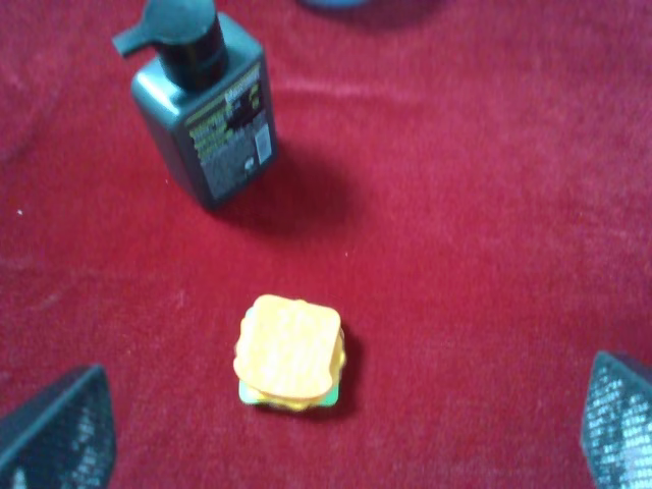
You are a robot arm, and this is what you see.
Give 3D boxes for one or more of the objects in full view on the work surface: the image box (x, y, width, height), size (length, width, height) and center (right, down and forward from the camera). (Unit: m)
yellow toy sandwich: [233, 294, 112, 117]; [0.056, 0.055, 0.030]; [-0.019, 0.061, 0.334] m

